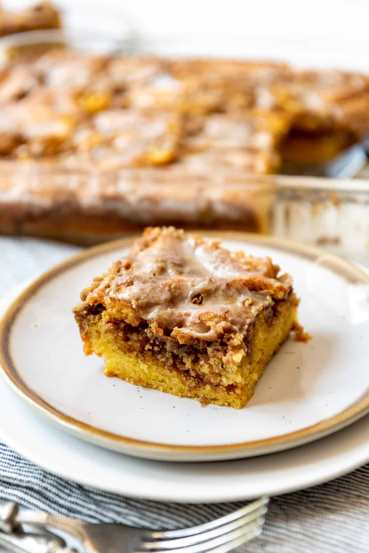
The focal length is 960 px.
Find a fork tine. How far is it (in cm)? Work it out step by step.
Position in the image: (207, 533)
Opposite edges: (145, 548), (266, 511)
Size in the image = √((266 - 145)² + (548 - 511)²) = 127 px
True size ≈ 4.7 cm
Distance from the camera = focal length × true size / size in the image = 960 × 4.7 / 127 = 35.5 cm
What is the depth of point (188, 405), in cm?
41.4
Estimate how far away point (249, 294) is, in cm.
42.6
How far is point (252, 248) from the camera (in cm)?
52.5
